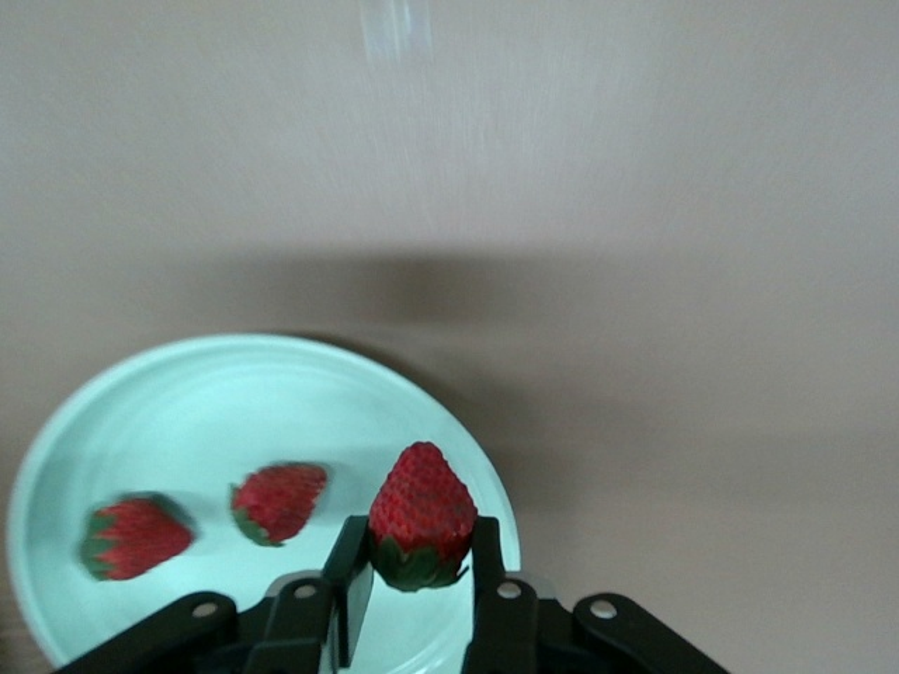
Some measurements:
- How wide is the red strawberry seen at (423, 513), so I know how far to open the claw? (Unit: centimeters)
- A grasp on the red strawberry seen at (423, 513) requires a jaw opening of about 2.9 centimetres.
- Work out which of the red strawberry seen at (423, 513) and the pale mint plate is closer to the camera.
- In the depth comparison of the red strawberry seen at (423, 513) and the pale mint plate, the closer one is the red strawberry.
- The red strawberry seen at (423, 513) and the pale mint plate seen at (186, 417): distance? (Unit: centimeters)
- The estimated distance from the pale mint plate seen at (186, 417) to the red strawberry seen at (423, 513) is 12.5 centimetres.
